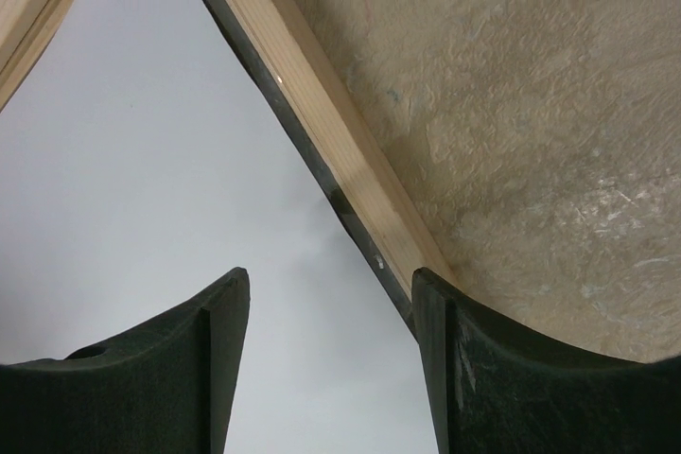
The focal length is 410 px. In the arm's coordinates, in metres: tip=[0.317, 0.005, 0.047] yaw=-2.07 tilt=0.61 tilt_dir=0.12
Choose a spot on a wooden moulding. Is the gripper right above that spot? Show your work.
Wooden moulding: at (16, 26)
Where the gripper would land: (362, 237)
Error right in the image ≈ -0.157 m
Error up in the image ≈ 0.087 m
Image right, in the arm's axes = (cos(yaw), sin(yaw)) = (cos(-2.07), sin(-2.07)) = (-0.479, -0.878)
Image up, in the arm's axes = (-sin(yaw), cos(yaw)) = (0.878, -0.479)
Move = error right · image right + error up · image up = -0.157 · (-0.479, -0.878) + 0.087 · (0.878, -0.479) = (0.152, 0.096) m
New position = tip + move = (0.317, 0.005) + (0.152, 0.096) = (0.469, 0.101) m
Length of the move = √(0.152² + 0.096²) = 0.180 m
Lined up (within 0.02 m)? 0.180 ≥ 0.02, so no
